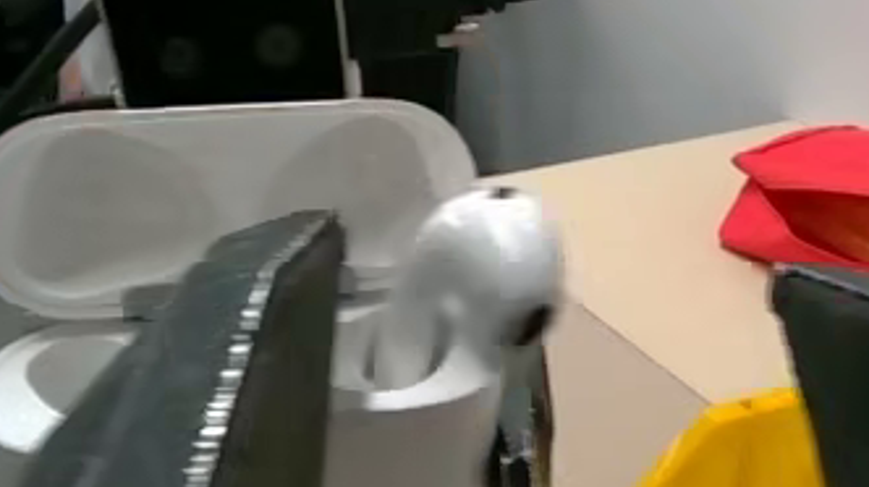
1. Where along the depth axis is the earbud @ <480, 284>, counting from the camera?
4.2 in
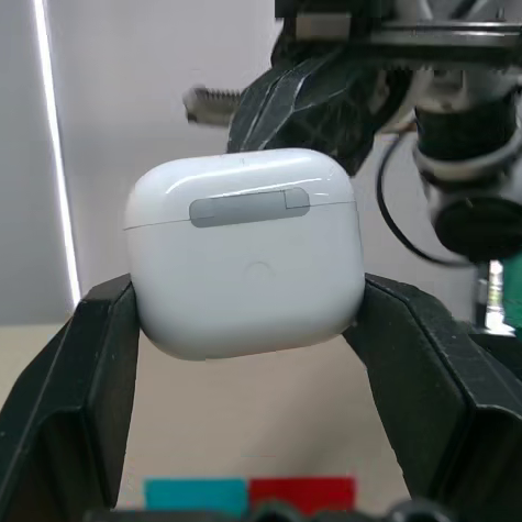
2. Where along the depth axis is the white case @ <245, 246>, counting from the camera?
3.4 in
